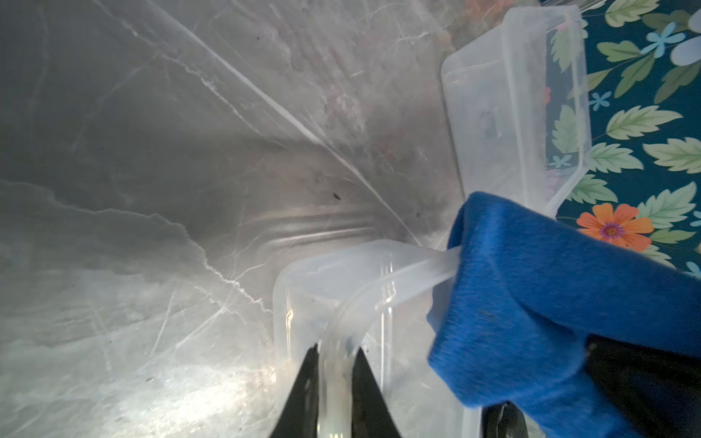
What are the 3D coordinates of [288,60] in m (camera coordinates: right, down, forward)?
(-0.033, -0.099, 0.161)

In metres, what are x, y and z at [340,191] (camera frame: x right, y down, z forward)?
(0.001, -0.020, 0.185)

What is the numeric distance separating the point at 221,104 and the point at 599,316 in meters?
0.20

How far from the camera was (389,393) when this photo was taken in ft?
0.72

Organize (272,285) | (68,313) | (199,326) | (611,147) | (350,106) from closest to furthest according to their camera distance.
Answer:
1. (68,313)
2. (199,326)
3. (272,285)
4. (350,106)
5. (611,147)

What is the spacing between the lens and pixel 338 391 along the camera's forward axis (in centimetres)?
8.0

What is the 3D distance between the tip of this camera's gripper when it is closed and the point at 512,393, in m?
0.08

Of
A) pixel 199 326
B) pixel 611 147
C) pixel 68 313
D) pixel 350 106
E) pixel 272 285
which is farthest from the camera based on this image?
pixel 611 147

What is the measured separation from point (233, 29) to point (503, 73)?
203 mm

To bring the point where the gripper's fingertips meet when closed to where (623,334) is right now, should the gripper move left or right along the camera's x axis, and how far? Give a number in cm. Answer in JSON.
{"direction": "right", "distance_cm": 10.9}

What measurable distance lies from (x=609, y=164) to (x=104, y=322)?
66.5cm

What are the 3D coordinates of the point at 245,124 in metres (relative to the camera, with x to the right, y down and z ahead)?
(-0.056, -0.054, 0.147)

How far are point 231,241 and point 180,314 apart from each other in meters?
0.04

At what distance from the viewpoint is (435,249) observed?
25.1 cm

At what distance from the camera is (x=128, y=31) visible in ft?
0.38

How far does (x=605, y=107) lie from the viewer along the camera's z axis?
41.7 centimetres

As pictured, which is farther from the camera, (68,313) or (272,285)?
(272,285)

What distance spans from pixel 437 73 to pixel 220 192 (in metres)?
0.23

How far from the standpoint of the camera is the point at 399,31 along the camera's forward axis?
21.5cm

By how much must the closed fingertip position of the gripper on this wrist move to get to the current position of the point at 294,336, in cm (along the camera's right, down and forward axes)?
(-2.9, 2.1, 6.6)

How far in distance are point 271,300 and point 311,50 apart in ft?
0.53

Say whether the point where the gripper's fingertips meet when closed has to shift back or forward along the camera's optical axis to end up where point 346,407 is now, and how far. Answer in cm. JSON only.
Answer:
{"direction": "back", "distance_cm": 1.7}

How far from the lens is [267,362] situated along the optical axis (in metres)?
0.16

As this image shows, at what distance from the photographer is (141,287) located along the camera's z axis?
0.12m

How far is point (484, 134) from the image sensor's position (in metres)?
0.23

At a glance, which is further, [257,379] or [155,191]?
[257,379]

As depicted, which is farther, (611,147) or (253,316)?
(611,147)
